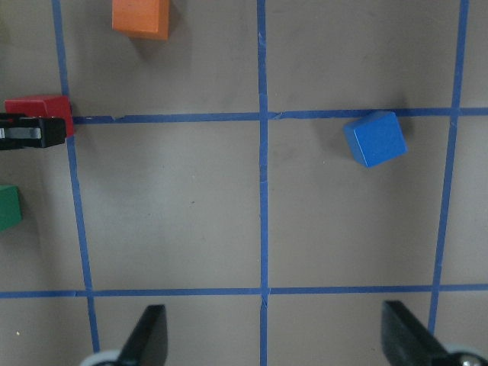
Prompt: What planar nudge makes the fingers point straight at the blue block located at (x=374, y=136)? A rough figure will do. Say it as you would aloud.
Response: Thirteen centimetres right / eight centimetres up.

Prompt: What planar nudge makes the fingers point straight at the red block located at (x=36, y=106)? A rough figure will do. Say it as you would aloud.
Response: Twenty-four centimetres left / twelve centimetres up.

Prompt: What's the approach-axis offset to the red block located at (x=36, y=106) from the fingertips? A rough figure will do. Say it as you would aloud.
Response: Twenty-four centimetres.

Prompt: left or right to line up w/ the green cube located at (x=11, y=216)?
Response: Left.

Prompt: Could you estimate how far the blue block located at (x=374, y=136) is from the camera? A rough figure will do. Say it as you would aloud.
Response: Forty centimetres.

